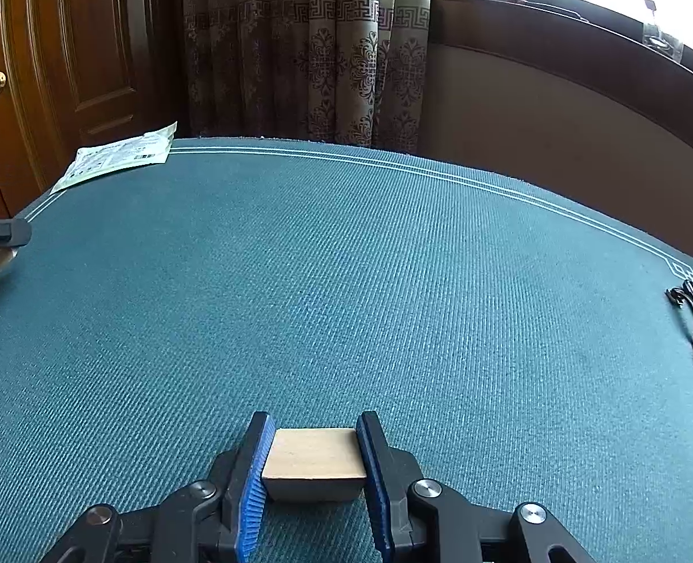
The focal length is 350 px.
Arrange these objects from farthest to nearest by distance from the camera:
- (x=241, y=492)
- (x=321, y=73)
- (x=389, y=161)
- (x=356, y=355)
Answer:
(x=321, y=73) → (x=389, y=161) → (x=356, y=355) → (x=241, y=492)

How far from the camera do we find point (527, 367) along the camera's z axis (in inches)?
5.47

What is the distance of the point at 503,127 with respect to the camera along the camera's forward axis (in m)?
0.541

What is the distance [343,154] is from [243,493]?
28.2cm

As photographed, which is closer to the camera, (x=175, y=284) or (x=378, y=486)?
(x=378, y=486)

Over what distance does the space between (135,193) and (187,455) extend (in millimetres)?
230

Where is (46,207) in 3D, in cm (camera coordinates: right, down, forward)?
(-28.7, -8.7, 24.6)

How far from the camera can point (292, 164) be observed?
278 millimetres

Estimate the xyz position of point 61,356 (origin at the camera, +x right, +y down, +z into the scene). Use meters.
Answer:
(-0.138, 0.031, 0.127)

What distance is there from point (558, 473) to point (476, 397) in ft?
0.154

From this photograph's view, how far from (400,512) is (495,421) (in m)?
0.070

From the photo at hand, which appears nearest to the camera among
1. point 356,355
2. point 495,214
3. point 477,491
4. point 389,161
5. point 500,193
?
point 477,491

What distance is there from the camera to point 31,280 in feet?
0.549

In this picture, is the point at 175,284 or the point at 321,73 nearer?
the point at 175,284

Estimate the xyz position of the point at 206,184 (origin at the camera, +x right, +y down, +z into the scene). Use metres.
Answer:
(-0.106, -0.078, 0.251)

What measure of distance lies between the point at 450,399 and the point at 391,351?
0.032m

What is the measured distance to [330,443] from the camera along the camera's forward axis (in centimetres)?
9.8

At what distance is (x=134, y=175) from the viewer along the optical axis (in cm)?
27.6

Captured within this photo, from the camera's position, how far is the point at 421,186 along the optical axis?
258 millimetres

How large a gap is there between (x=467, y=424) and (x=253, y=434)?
0.255ft

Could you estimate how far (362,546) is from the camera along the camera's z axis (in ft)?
0.280

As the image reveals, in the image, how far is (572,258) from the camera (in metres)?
0.208

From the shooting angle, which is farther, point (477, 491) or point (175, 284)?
point (175, 284)
